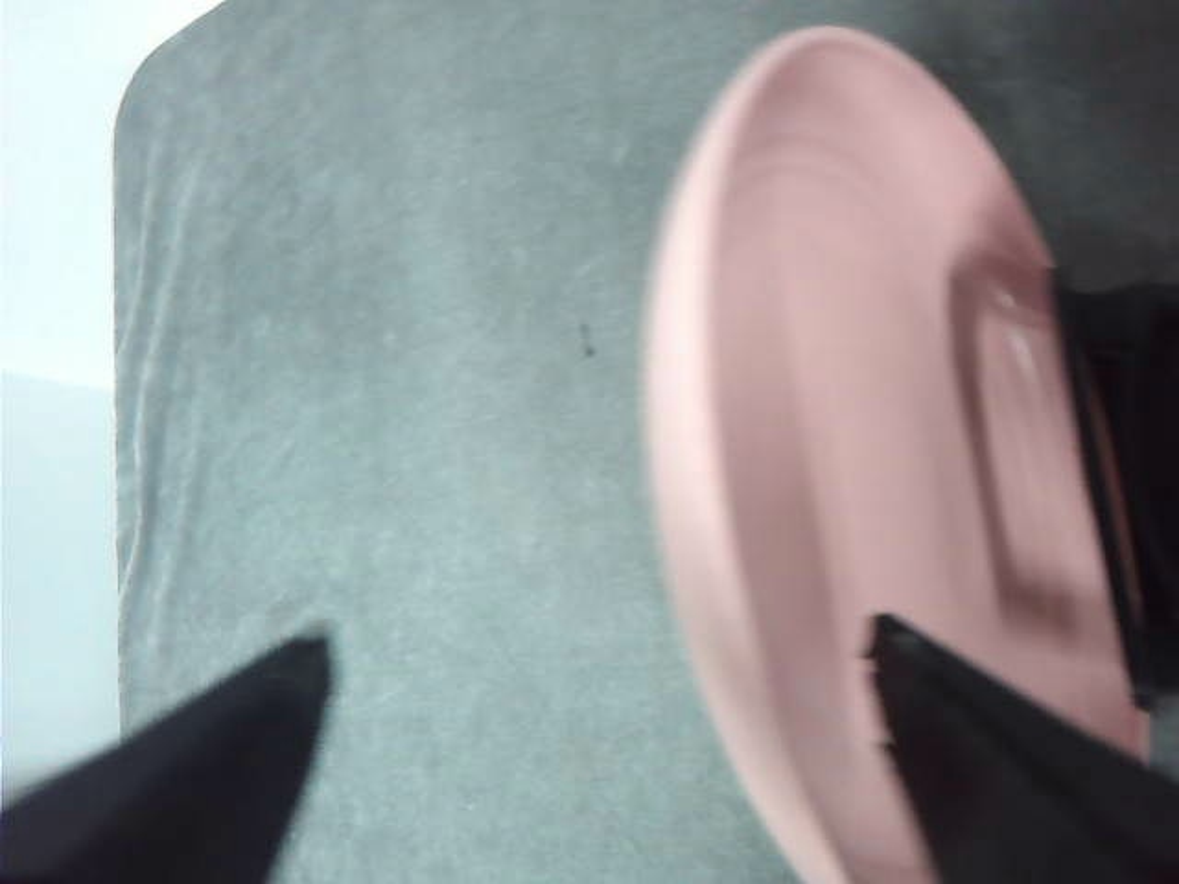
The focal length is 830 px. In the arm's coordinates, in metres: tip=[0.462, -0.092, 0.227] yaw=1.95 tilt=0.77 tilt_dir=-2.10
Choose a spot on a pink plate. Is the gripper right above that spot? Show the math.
Pink plate: pixel (861, 431)
Going straight down, the gripper lands at: (758, 639)
Offset right in the image ≈ 0.013 m
Offset up in the image ≈ 0.053 m
Image right, in the arm's axes = (cos(yaw), sin(yaw)) = (cos(1.95), sin(1.95)) = (-0.370, 0.929)
Image up, in the arm's axes = (-sin(yaw), cos(yaw)) = (-0.929, -0.370)
Move = offset right × image right + offset up × image up = 0.013 × (-0.370, 0.929) + 0.053 × (-0.929, -0.370) = (-0.054, -0.008) m
Goal = tip + move = (0.462, -0.092) + (-0.054, -0.008) = (0.408, -0.100) m
Distance to move = √((-0.054)² + (-0.008)²) = 0.055 m
Lined up (within 0.02 m)? 0.055 ≥ 0.02, so no
